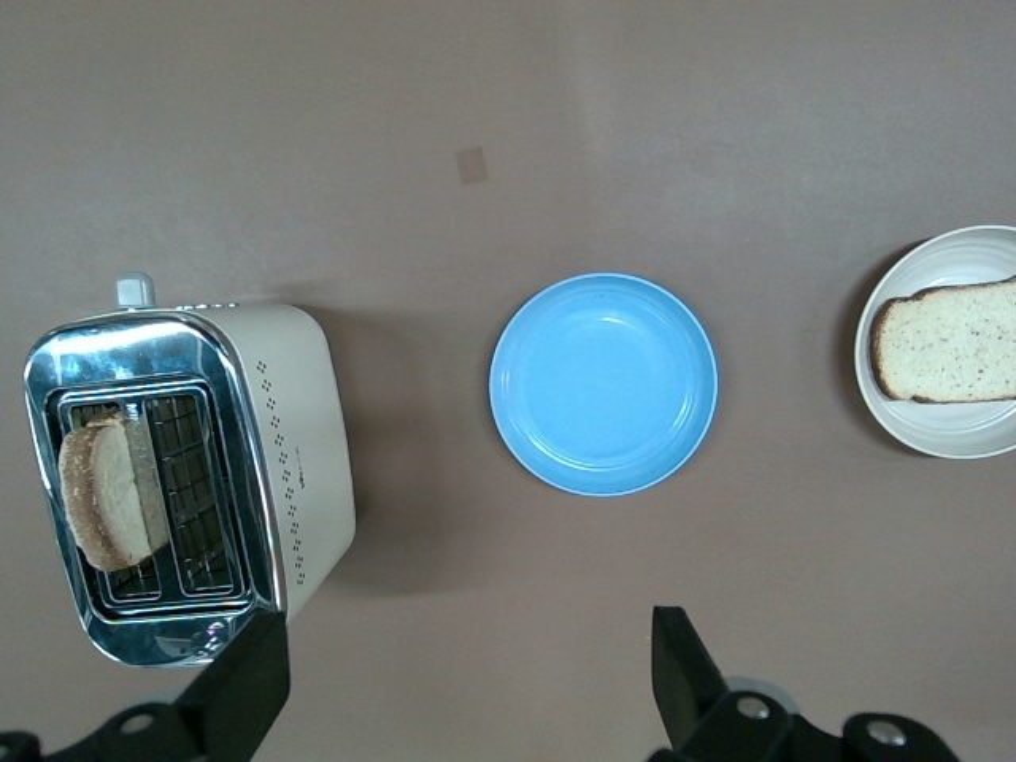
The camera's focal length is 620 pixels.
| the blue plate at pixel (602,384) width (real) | 0.203 m |
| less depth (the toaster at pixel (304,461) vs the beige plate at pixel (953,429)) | The toaster |
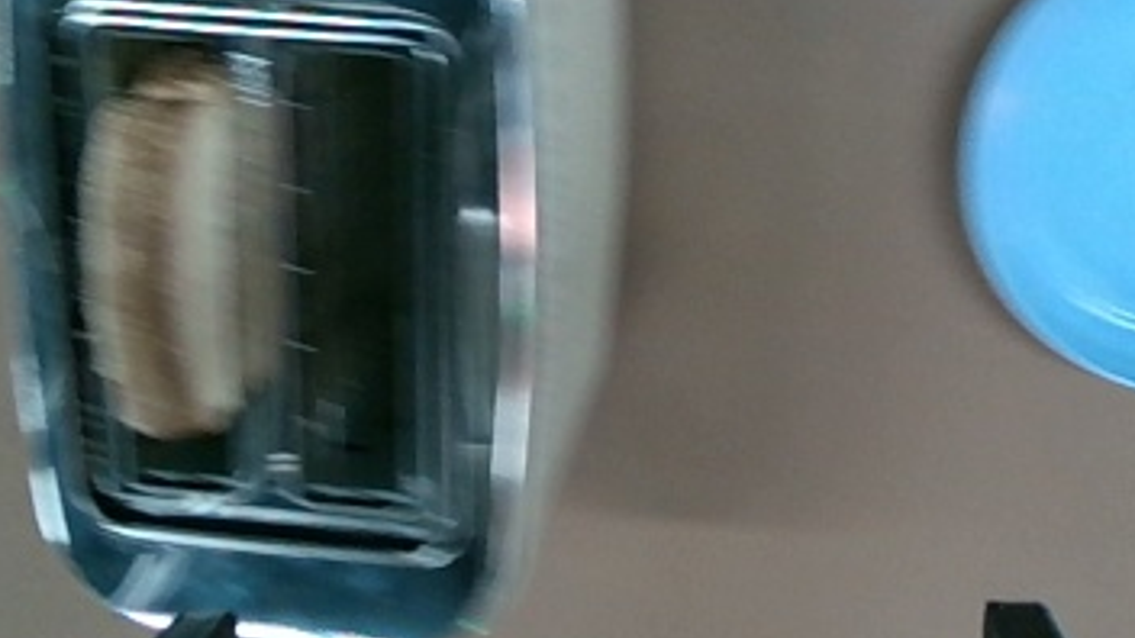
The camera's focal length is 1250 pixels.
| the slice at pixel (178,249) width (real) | 0.055 m |
